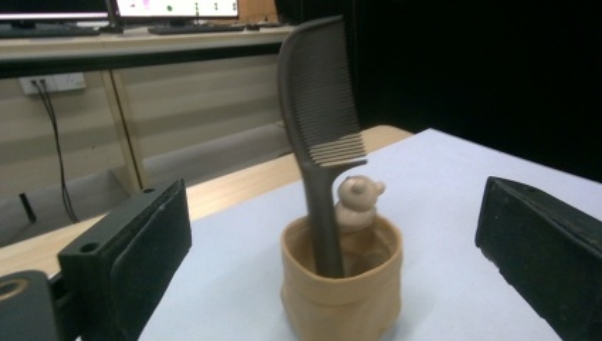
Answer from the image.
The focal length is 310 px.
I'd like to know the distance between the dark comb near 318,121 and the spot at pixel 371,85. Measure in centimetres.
It's about 125.0 centimetres.

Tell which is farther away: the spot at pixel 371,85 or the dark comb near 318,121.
Probably the spot at pixel 371,85.

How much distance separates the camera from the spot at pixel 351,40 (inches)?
Approximately 50.9 inches.

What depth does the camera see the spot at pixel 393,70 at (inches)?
Its depth is about 48.5 inches.

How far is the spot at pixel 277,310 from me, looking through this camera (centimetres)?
Its depth is about 23.2 centimetres.

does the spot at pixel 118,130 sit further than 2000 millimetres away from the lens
nope

